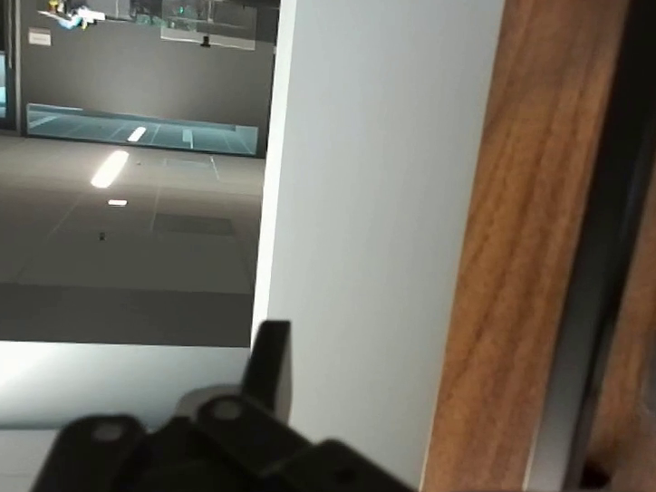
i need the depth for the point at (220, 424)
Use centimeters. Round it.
11cm.
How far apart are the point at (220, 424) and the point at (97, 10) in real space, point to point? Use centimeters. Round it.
692cm.
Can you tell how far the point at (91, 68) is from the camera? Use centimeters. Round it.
661cm.
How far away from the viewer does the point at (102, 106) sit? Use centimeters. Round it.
672cm.
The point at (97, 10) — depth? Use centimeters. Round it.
631cm.
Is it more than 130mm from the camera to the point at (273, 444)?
No.
